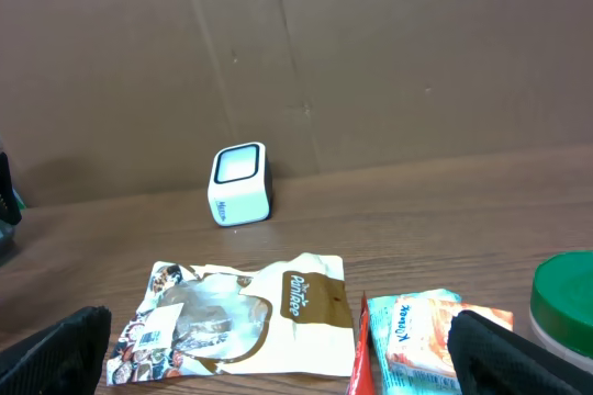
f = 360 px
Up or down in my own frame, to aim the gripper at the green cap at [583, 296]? down
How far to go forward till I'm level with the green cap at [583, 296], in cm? about 8.3 centimeters
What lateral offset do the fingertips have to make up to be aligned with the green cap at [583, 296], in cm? 16.6 centimeters right
